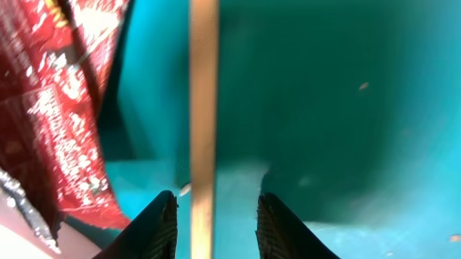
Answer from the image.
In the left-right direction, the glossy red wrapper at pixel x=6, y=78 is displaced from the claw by 6 cm to the left.
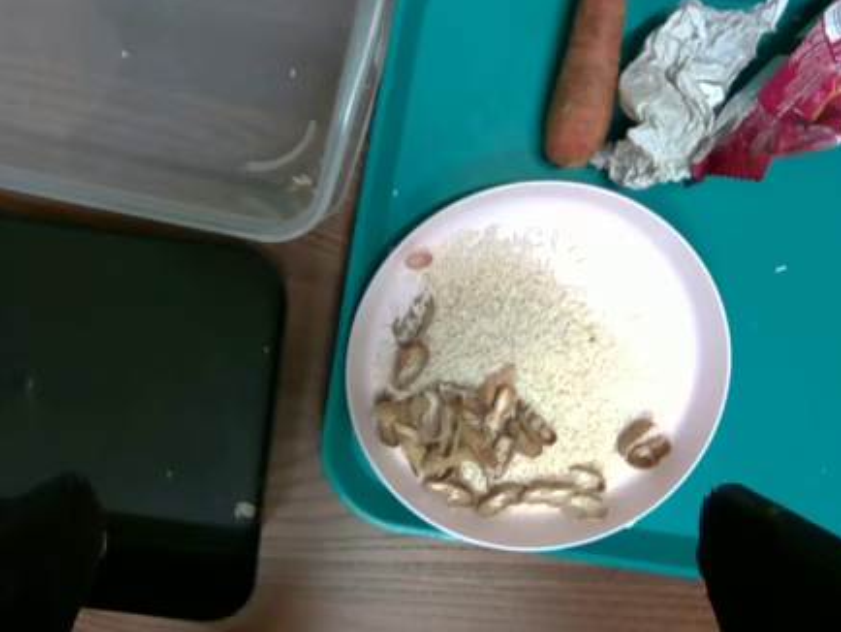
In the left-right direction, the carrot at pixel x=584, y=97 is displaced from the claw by 8 cm to the right.
